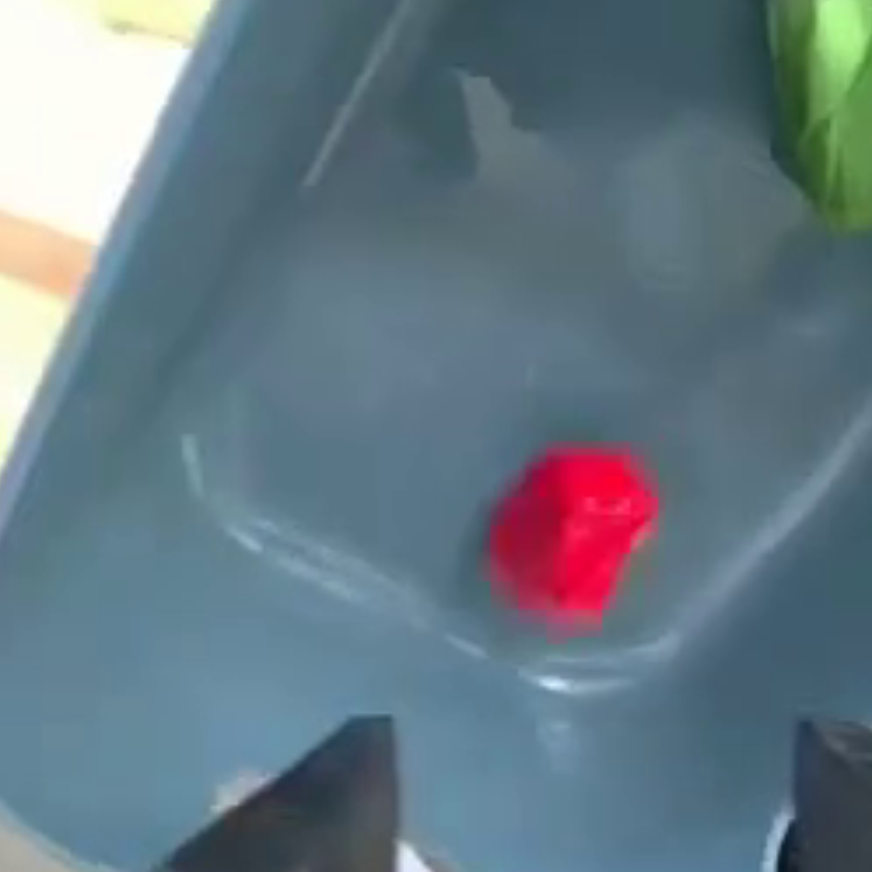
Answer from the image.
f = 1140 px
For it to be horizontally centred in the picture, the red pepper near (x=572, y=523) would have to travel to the left.
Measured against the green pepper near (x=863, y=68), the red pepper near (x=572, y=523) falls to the left in the image.
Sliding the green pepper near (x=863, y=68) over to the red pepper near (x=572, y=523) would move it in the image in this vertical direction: down.
